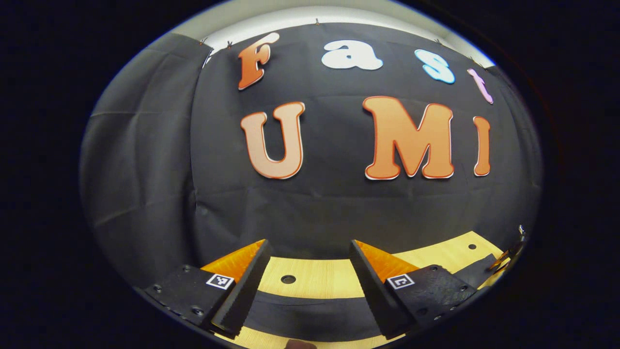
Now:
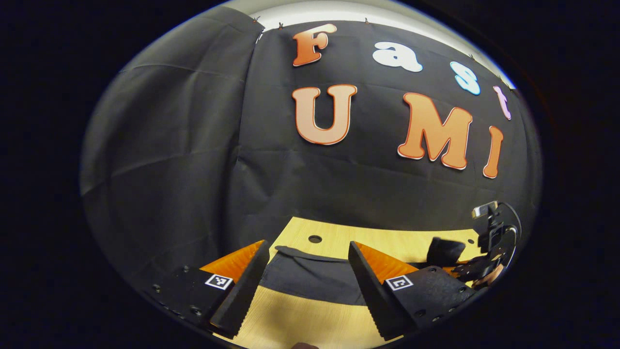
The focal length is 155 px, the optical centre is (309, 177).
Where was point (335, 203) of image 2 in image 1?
[306, 241]
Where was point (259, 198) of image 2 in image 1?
[228, 239]
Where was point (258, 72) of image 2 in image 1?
[204, 104]
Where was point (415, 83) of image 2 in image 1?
[376, 84]
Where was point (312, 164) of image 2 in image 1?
[270, 201]
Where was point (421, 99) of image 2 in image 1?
[385, 103]
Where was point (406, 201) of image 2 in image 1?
[388, 227]
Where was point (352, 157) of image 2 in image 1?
[313, 189]
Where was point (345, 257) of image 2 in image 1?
[320, 301]
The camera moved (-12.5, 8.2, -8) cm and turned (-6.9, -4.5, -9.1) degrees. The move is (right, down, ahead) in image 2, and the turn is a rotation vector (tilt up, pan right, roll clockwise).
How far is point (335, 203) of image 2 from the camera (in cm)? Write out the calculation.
Match in image 1: (306, 241)
Lens distortion: too large to triangulate
Estimated depth ≈ 69.4 cm
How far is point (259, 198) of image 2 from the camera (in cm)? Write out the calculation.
Match in image 1: (228, 239)
Lens distortion: too large to triangulate
Estimated depth ≈ 77.1 cm
